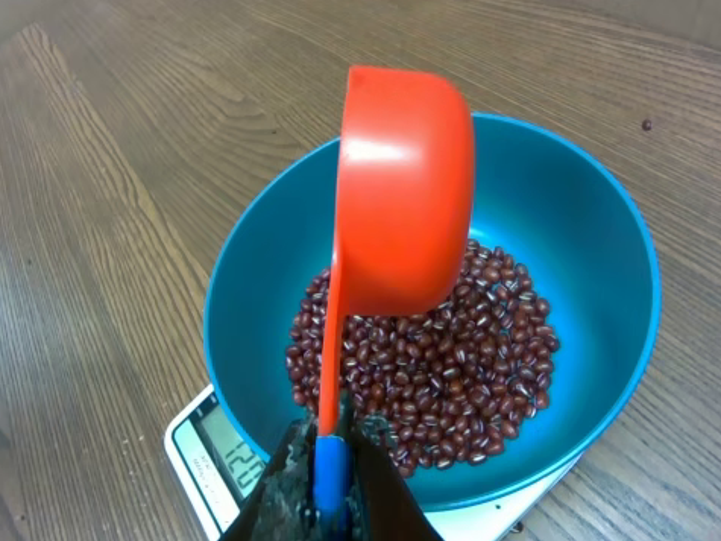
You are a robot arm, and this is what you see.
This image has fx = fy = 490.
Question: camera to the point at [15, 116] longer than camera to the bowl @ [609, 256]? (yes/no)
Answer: yes

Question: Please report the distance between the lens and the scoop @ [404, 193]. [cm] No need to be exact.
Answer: 10

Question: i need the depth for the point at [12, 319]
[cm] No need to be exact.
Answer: 38

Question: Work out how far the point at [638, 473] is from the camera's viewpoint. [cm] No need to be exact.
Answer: 22

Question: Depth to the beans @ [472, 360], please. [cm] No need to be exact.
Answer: 21

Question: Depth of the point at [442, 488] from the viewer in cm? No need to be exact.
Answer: 19

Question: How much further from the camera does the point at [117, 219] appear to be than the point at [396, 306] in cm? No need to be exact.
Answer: 29

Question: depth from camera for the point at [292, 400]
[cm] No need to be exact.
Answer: 22

